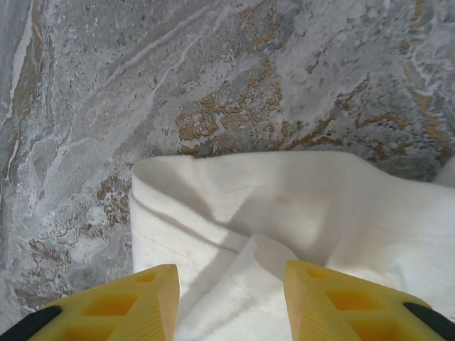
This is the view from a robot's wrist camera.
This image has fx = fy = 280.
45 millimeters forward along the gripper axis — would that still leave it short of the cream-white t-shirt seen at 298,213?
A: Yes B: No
B

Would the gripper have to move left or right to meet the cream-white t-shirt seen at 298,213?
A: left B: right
B

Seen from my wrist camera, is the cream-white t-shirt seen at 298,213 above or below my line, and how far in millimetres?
11 millimeters up.

